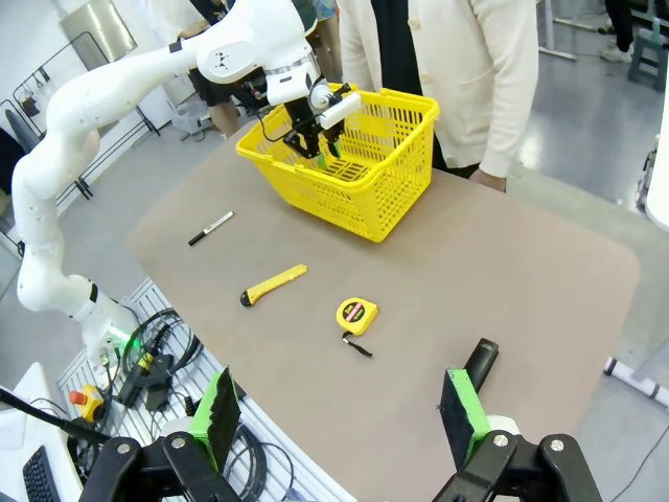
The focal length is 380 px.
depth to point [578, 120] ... 201.5 cm
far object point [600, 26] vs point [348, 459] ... point [600, 26]
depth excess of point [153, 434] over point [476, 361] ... 27.6 cm
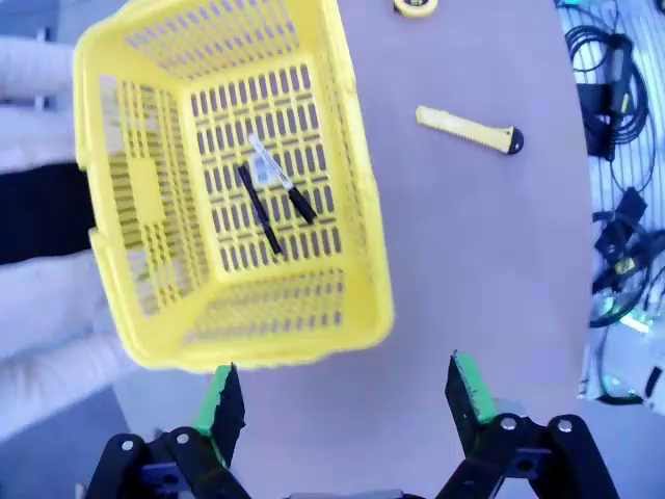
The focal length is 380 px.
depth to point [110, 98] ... 31.7 cm
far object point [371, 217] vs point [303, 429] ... point [303, 429]
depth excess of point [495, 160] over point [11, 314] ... 14.7 cm
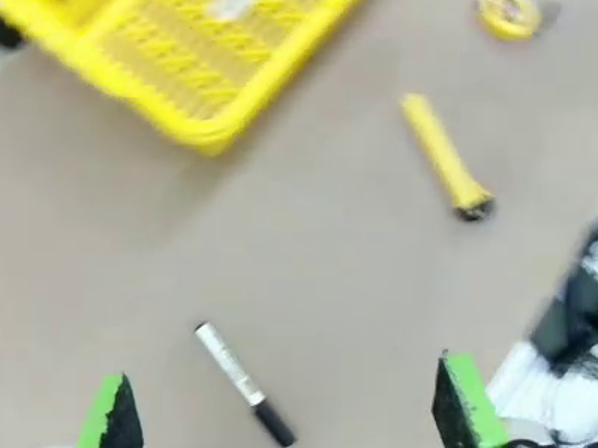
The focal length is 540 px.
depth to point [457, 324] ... 50.9 cm
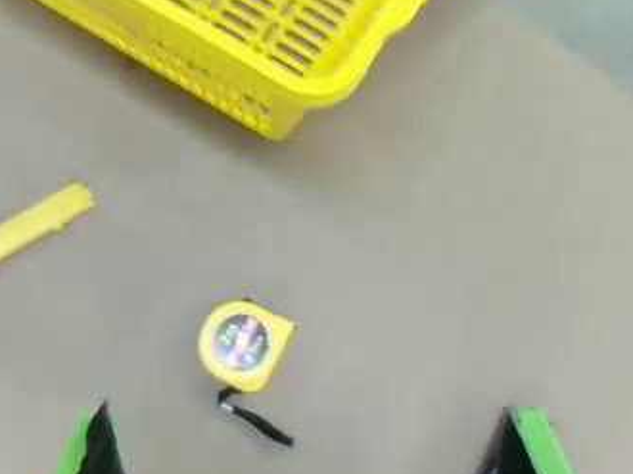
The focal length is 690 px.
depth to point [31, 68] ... 52.3 cm
